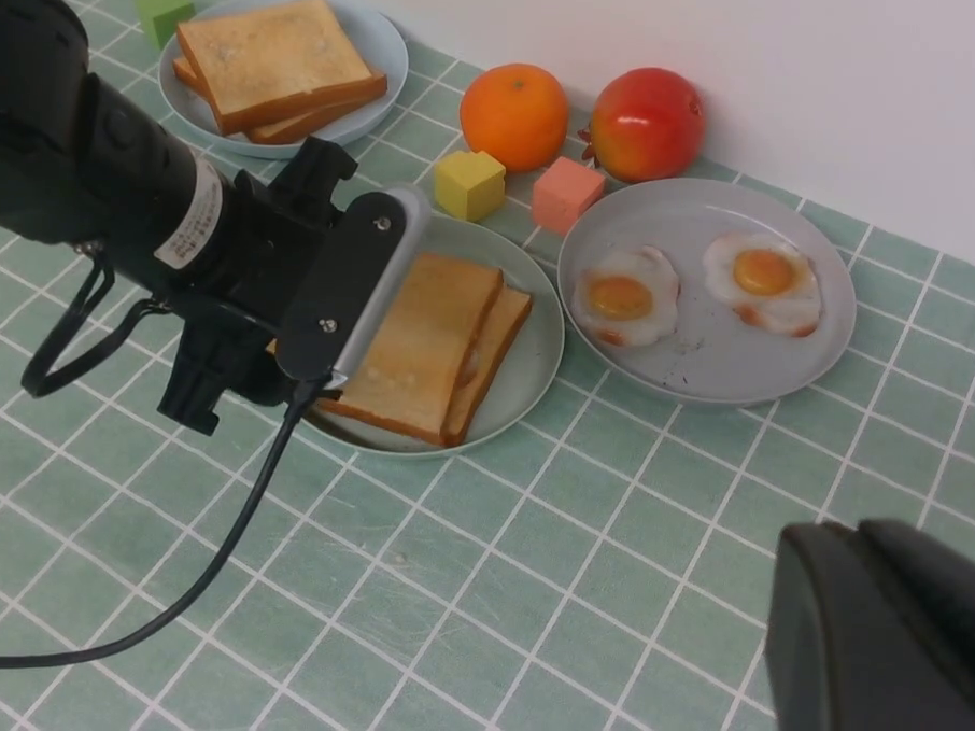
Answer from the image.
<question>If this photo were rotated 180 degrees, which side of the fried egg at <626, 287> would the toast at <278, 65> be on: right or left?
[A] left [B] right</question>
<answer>B</answer>
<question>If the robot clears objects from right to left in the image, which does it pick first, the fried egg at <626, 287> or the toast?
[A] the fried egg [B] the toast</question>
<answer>A</answer>
